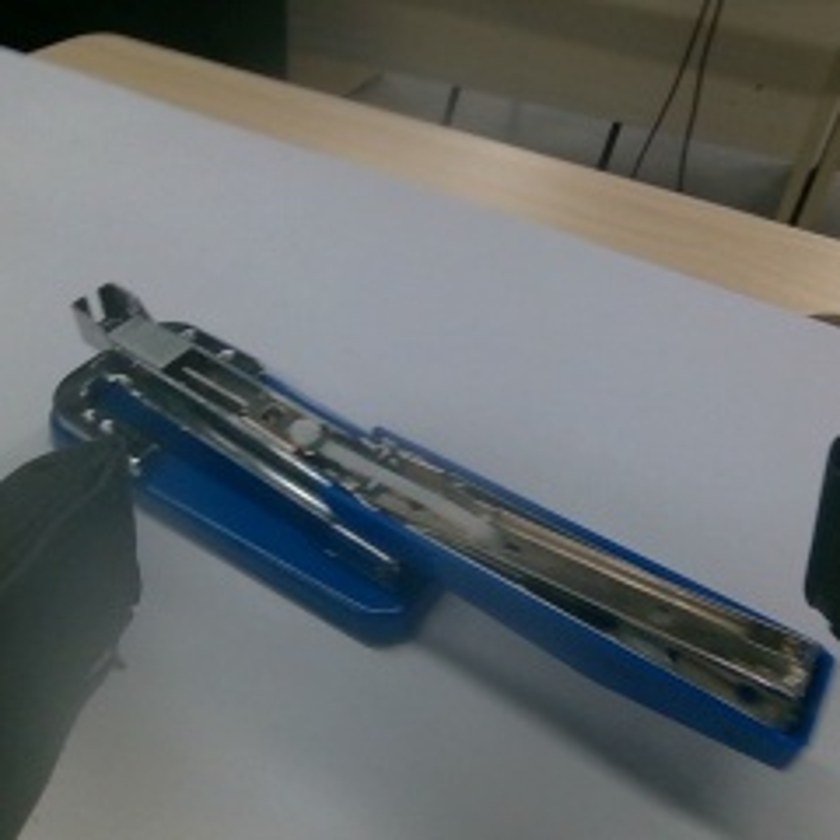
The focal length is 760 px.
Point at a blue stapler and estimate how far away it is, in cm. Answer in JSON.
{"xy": [355, 519], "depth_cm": 18.4}
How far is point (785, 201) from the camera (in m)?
1.308
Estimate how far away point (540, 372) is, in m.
0.257
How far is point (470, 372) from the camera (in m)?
0.258
